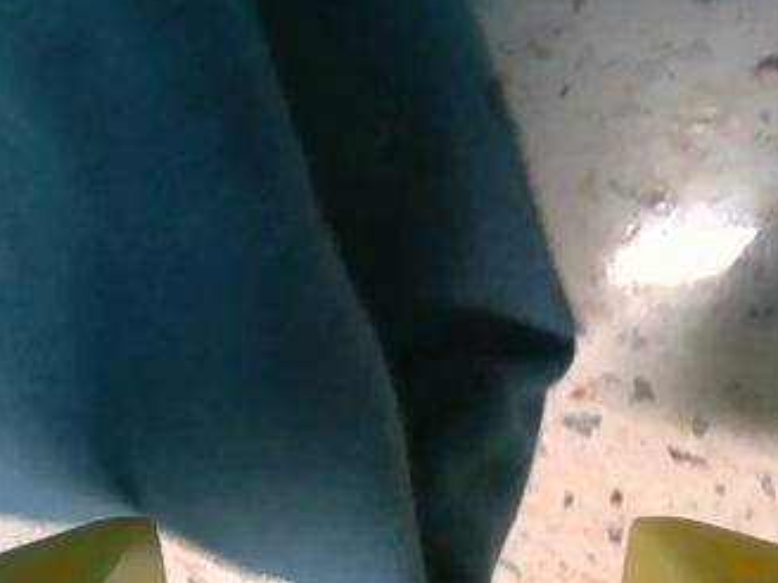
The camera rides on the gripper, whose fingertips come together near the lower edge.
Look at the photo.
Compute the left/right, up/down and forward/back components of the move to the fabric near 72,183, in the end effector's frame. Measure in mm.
The hand-frame displacement from the fingertips to the fabric near 72,183 is 35 millimetres to the left, 31 millimetres up and 24 millimetres forward.
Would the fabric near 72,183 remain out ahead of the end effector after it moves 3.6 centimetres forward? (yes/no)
no
